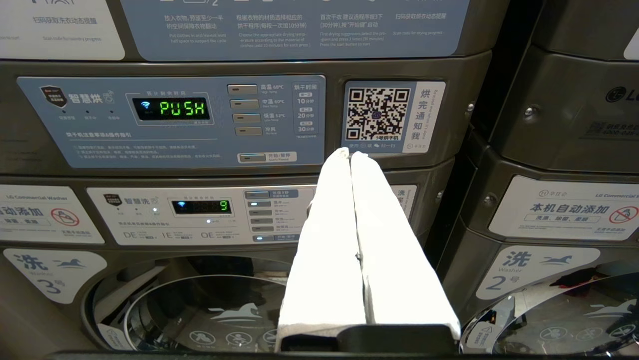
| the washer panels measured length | 0.289 m |
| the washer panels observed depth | 0.326 m |
